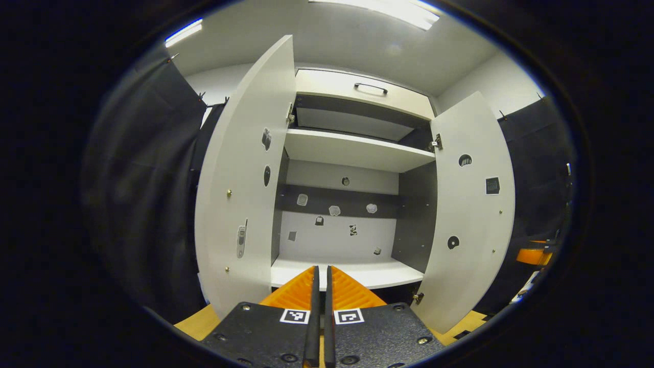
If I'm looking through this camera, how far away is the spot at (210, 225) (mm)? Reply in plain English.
The depth of the spot at (210, 225) is 62mm.
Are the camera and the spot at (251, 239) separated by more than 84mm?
yes
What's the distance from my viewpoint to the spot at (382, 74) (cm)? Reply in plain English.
Measured from the camera, the spot at (382, 74) is 69cm away.
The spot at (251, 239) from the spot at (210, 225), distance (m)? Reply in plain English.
The straight-line distance between the spot at (251, 239) and the spot at (210, 225) is 0.07m.
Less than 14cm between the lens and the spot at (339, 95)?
no
